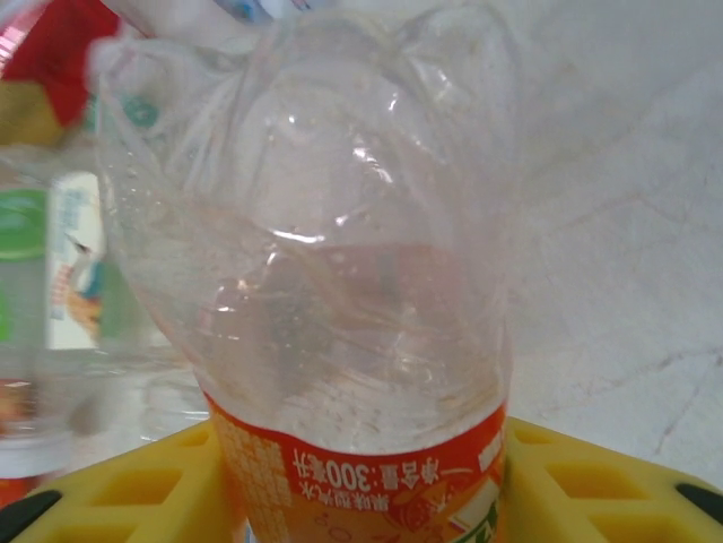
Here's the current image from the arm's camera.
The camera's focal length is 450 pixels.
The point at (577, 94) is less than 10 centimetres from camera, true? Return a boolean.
False
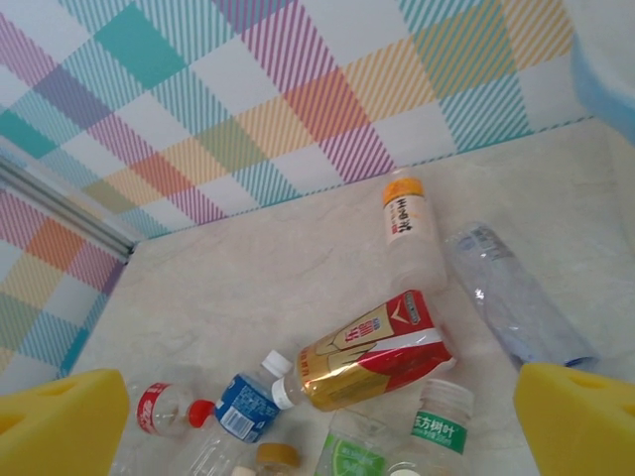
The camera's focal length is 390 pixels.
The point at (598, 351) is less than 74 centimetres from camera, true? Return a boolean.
True
